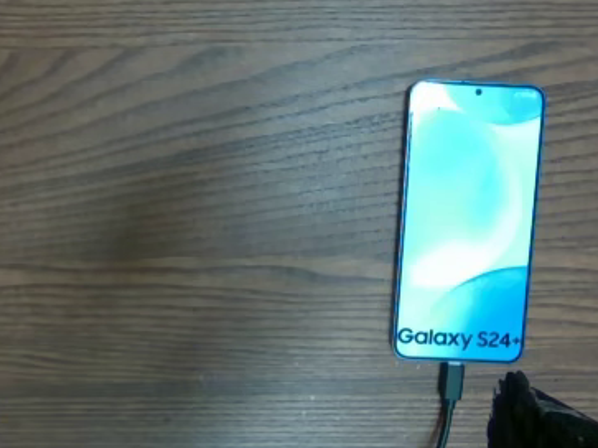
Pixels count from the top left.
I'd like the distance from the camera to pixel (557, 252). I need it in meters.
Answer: Approximately 0.327 m
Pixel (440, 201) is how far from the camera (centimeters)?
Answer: Approximately 30.9 cm
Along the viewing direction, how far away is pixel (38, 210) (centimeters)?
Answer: Approximately 29.2 cm
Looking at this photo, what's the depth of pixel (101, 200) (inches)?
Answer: Approximately 11.6 in
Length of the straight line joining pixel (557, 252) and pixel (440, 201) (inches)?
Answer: Approximately 3.1 in
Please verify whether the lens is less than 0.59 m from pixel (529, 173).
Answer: Yep
